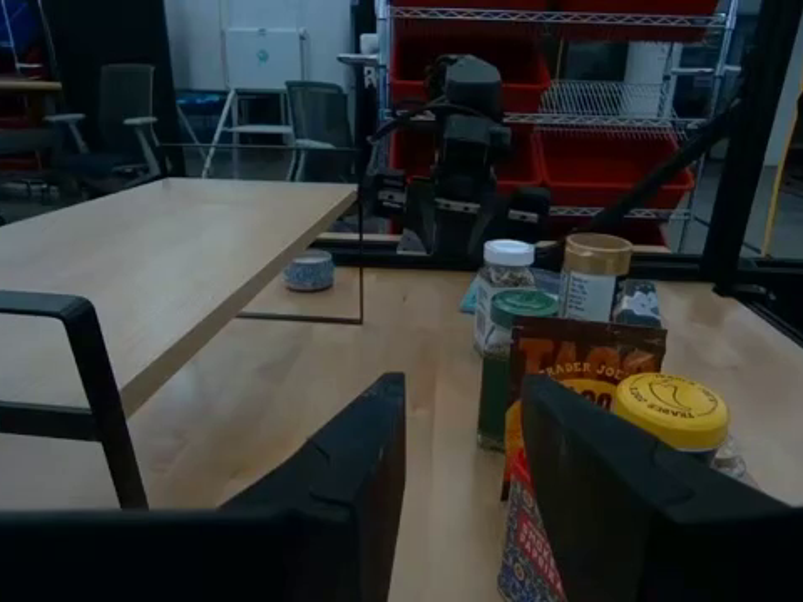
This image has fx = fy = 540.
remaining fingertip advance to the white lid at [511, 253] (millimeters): 360
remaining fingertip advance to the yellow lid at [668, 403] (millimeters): 113
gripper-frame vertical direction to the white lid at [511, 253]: down
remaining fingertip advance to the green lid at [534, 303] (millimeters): 240
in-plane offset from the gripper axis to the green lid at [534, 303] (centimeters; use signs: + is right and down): [6.4, 6.5]
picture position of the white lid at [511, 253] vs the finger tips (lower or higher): higher
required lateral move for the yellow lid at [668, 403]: right
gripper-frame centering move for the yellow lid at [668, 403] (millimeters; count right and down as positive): [99, 67]
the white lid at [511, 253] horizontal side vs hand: right
